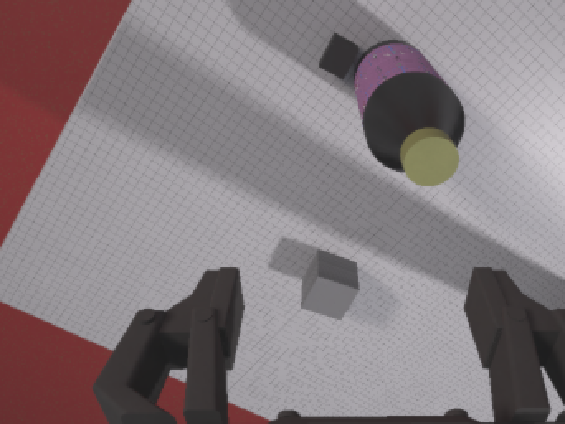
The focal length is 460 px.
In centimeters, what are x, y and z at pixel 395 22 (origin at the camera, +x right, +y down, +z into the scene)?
(9.1, -15.2, 35.9)

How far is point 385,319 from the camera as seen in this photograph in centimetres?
52.7

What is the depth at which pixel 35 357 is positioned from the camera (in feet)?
6.500

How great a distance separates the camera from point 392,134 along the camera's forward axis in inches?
10.42

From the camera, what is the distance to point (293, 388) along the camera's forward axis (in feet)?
1.963

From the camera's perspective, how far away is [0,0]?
1.267 m

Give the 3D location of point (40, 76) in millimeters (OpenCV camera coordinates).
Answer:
(-666, -377, 1366)

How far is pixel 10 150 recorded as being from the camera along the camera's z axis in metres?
1.497

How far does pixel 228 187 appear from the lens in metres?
0.450

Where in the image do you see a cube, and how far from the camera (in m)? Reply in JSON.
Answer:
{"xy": [329, 286], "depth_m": 0.449}

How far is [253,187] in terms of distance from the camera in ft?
1.469

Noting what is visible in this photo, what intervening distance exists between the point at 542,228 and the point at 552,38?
0.191 m

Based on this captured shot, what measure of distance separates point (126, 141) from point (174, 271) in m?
0.150

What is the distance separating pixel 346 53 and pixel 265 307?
29.5 cm

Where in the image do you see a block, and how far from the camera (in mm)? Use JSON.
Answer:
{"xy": [339, 56], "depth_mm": 361}

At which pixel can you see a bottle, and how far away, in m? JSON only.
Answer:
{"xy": [408, 113], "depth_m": 0.259}
